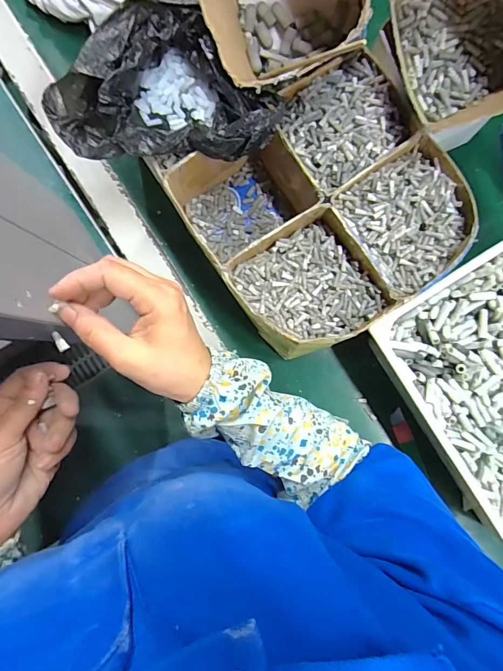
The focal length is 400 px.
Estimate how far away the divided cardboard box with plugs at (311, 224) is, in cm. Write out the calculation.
Opposite edges: (308, 87), (439, 279)
Real size ≈ 28.3 cm
Size in the image = √((439 − 308)² + (279 − 87)²) = 232 px
Depth = focal length × real size ÷ size in the image = 400 × 28.3 ÷ 232 = 48.8 cm
